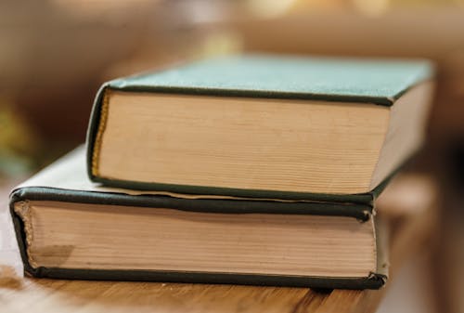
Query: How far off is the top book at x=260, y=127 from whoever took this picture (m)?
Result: 0.42 m
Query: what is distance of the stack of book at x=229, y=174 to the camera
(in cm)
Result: 43 cm
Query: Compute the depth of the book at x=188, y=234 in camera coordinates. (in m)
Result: 0.43 m
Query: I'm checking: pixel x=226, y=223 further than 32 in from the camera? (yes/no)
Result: no
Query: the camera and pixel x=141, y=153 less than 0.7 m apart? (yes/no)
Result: yes
